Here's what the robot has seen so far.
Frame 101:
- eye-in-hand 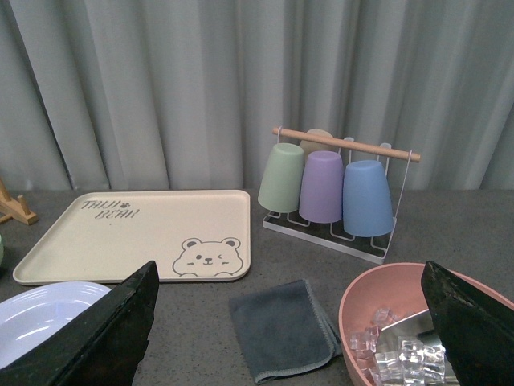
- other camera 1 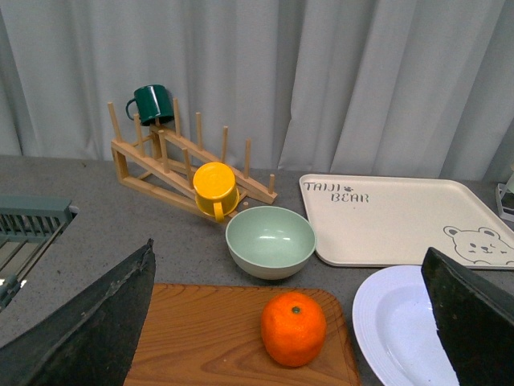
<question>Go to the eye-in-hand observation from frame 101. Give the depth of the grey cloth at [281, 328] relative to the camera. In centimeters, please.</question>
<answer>42.0</answer>
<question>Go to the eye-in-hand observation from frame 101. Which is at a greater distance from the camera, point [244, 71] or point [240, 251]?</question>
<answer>point [244, 71]</answer>
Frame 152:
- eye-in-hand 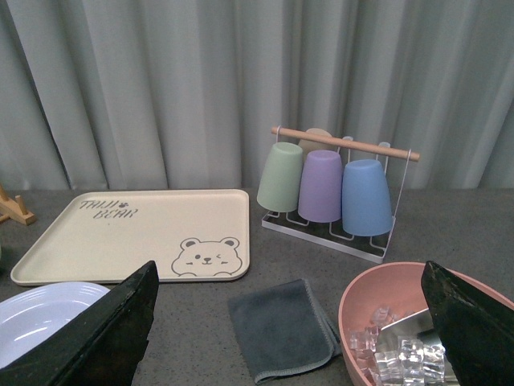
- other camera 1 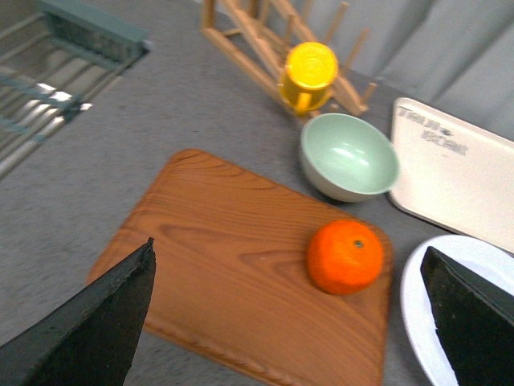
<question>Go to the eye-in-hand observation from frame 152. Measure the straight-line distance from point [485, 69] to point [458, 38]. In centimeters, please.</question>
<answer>11.1</answer>
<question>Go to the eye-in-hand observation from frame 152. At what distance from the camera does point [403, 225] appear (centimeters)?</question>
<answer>63.6</answer>
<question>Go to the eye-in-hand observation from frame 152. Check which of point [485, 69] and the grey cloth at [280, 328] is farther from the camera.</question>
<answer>point [485, 69]</answer>
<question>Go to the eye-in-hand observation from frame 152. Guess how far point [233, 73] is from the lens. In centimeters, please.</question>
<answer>64.7</answer>
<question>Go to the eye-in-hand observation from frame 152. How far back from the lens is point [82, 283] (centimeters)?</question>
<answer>45.2</answer>
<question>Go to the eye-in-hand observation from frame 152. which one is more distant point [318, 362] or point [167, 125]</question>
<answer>point [167, 125]</answer>
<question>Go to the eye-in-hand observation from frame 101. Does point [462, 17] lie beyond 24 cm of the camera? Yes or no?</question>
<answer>Yes.</answer>
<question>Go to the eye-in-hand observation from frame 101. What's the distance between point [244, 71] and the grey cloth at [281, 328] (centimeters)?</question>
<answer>49.8</answer>
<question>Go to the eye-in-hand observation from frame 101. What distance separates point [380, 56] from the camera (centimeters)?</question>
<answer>64.0</answer>
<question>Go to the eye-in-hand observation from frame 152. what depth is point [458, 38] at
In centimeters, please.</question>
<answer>60.4</answer>
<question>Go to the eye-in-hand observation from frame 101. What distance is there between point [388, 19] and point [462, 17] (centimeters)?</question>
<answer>13.3</answer>
